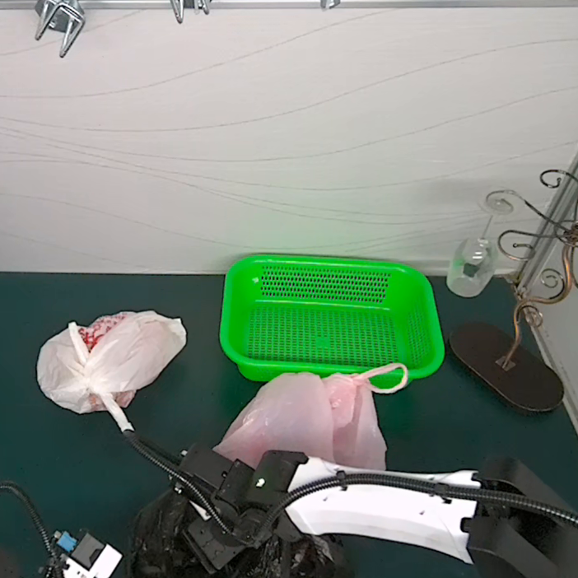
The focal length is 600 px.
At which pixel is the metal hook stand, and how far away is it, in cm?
(479, 351), 109.7 cm
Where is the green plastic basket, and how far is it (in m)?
(282, 314), 1.181 m
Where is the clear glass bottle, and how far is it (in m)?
(473, 266), 0.983 m
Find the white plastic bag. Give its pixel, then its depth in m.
(96, 365), 0.951 m
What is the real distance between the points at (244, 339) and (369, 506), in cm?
61.9
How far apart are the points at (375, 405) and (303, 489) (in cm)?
40.0
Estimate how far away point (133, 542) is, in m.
0.742
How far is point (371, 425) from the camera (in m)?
0.908
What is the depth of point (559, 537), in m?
0.496
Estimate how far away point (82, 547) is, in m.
0.595
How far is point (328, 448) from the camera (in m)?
0.876
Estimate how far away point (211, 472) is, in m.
0.663
